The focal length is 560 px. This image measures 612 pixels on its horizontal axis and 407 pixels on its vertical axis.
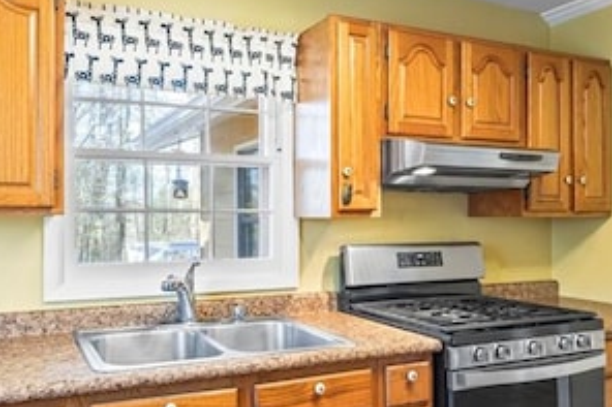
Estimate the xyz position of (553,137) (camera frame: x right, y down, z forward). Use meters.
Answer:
(1.11, -0.31, 2.82)

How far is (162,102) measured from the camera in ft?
7.22

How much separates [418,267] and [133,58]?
1.54 meters

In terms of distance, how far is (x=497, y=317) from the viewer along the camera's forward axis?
225cm

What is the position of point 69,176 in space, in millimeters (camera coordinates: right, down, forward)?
(-881, -100, 1953)

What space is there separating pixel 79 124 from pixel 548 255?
101 inches

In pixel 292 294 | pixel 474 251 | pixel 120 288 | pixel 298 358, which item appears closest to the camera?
pixel 298 358

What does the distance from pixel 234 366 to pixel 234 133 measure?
113 centimetres

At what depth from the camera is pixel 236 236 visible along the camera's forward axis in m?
2.38

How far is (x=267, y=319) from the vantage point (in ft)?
7.37

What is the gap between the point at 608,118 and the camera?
3.01m

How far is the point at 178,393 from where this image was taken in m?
1.49

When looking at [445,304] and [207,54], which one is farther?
[445,304]

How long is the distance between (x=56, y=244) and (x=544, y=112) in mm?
2230

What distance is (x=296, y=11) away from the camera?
2466 mm

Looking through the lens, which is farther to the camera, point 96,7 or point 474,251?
point 474,251

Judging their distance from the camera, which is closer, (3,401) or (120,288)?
(3,401)

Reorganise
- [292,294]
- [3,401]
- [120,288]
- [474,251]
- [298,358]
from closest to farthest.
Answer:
[3,401] → [298,358] → [120,288] → [292,294] → [474,251]

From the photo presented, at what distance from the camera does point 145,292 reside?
207 cm

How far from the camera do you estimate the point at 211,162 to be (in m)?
2.30

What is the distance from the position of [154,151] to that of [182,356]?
0.80 metres

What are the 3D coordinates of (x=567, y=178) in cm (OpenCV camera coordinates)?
(120, -12, 287)

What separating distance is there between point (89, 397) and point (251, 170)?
4.18 ft
